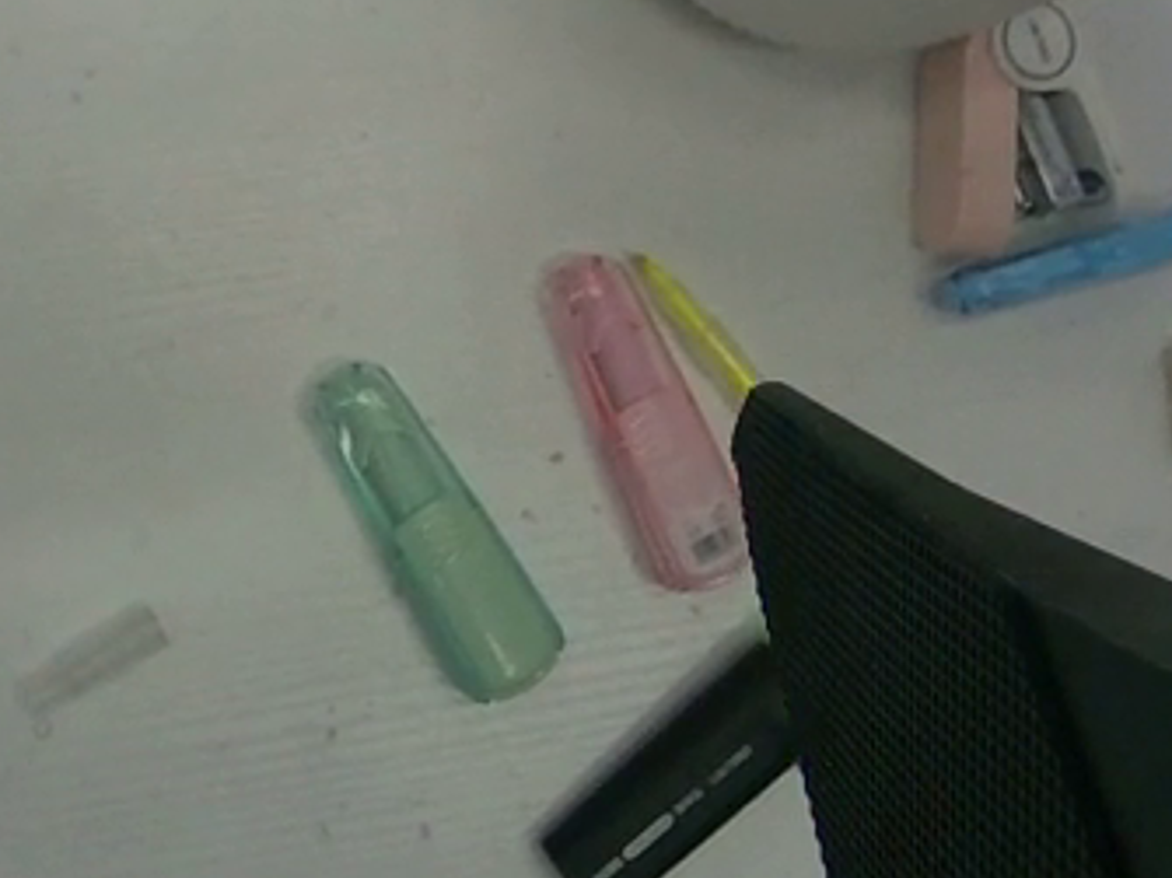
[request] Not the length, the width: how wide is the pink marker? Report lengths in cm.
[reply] Width-wise, the pink marker comes in at 2.6cm.
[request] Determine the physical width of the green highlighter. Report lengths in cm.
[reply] The width of the green highlighter is 2.4cm.
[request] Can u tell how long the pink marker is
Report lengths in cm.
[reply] Based on the photo, the length of the pink marker is estimated at 8.5cm.
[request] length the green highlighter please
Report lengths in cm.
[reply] The span of the green highlighter along its longest direction is 8.7cm.
